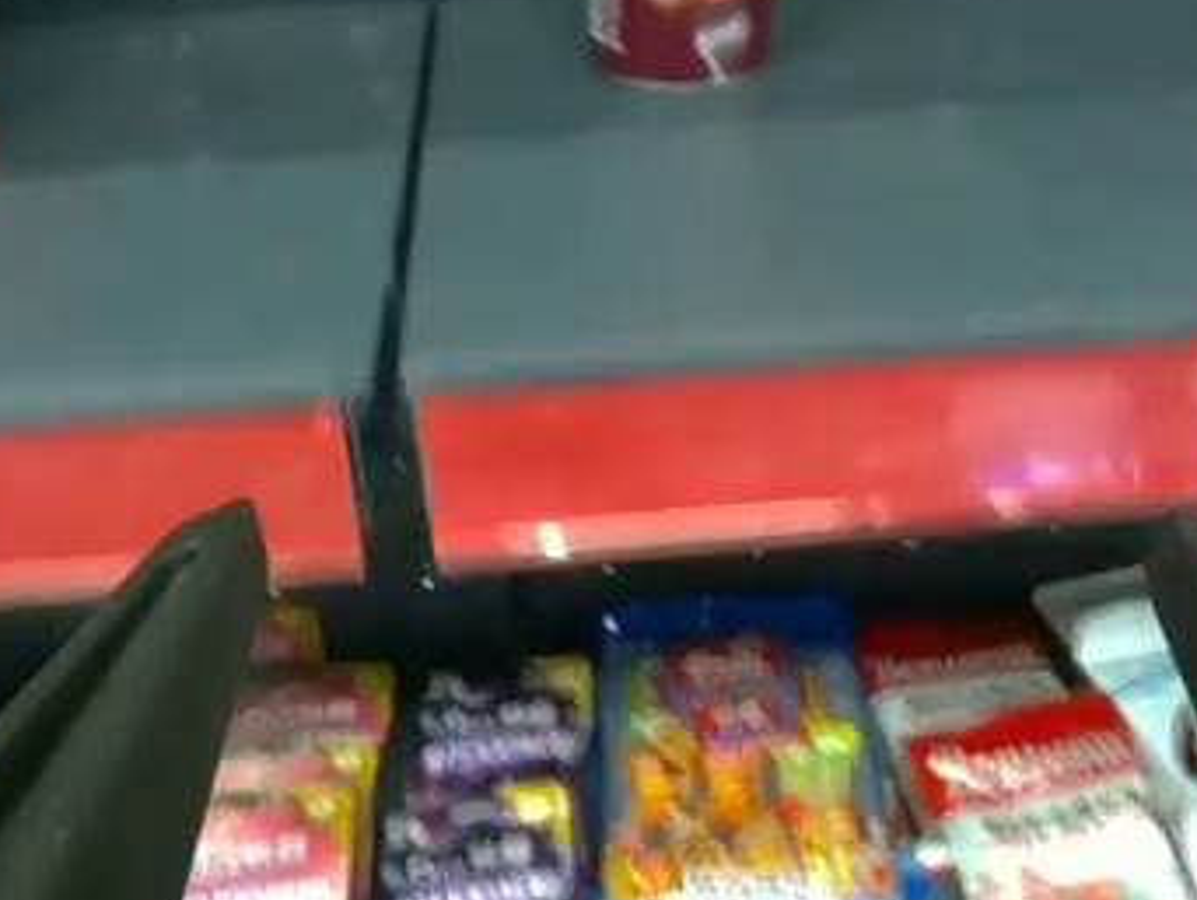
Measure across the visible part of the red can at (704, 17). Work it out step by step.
Real size ≈ 6.4 cm
Opposite edges: (589, 17), (771, 17)
Apparent size = 771 − 589 = 182 px
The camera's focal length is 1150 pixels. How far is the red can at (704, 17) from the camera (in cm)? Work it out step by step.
Distance from the camera = focal length × real size ÷ apparent size = 1150 × 6.4 ÷ 182 = 40.4 cm
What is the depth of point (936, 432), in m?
0.28
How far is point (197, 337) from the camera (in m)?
0.29
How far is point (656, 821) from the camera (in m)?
0.62
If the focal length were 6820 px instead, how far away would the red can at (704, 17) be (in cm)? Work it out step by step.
Distance from the camera = focal length × real size ÷ apparent size = 6820 × 6.4 ÷ 182 = 239.8 cm
